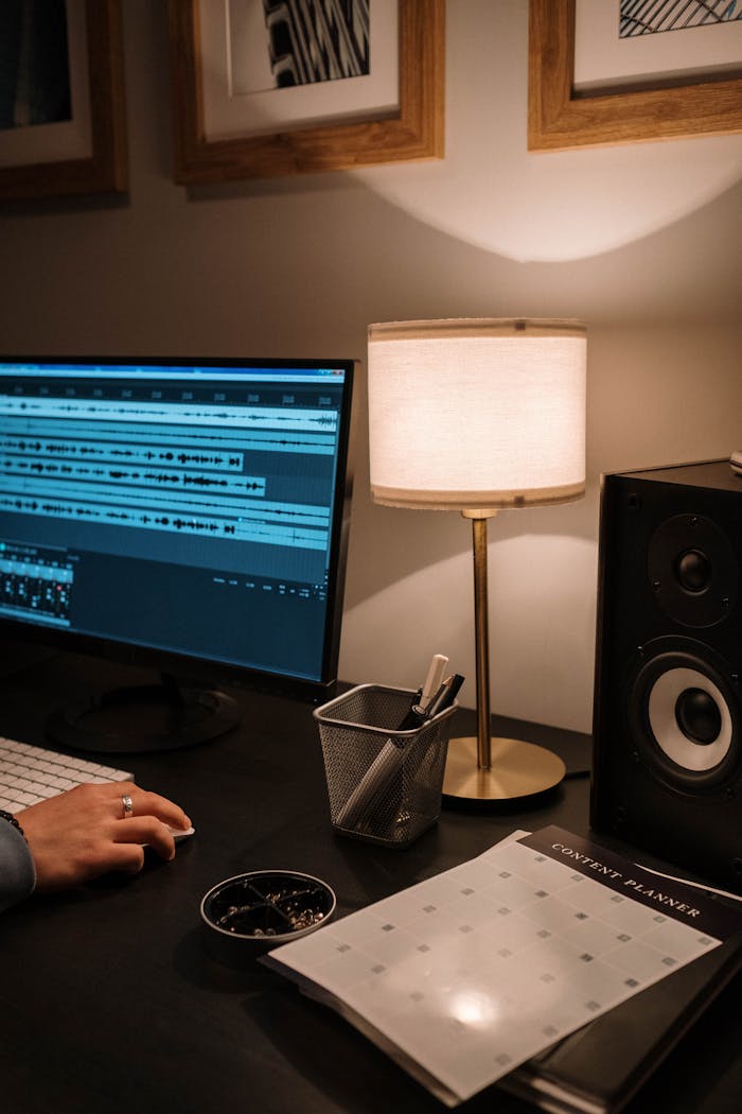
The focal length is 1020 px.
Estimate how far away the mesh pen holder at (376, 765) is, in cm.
95.4
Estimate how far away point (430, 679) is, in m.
1.021
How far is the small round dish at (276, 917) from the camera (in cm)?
80.5
